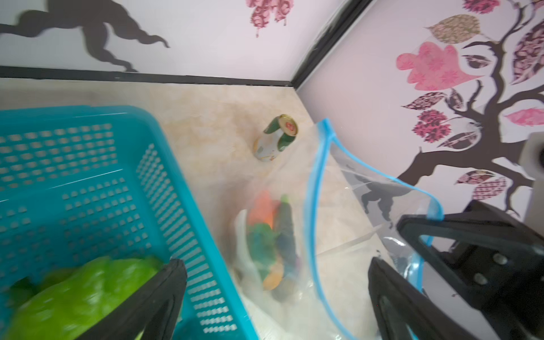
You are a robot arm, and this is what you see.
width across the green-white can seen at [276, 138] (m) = 0.062
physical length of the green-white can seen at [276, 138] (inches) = 4.8
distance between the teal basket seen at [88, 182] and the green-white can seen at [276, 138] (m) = 0.316
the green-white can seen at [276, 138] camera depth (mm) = 410
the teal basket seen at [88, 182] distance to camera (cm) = 27.7
